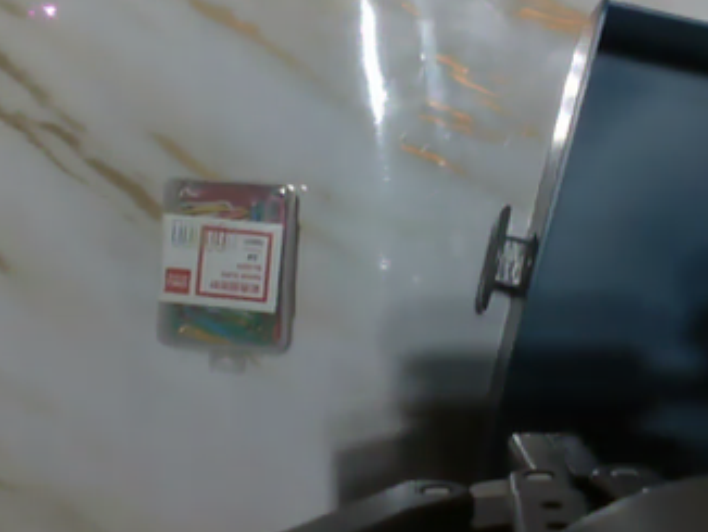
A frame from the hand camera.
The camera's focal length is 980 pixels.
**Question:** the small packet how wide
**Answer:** 5.2 cm

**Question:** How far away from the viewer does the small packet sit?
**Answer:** 39.5 cm

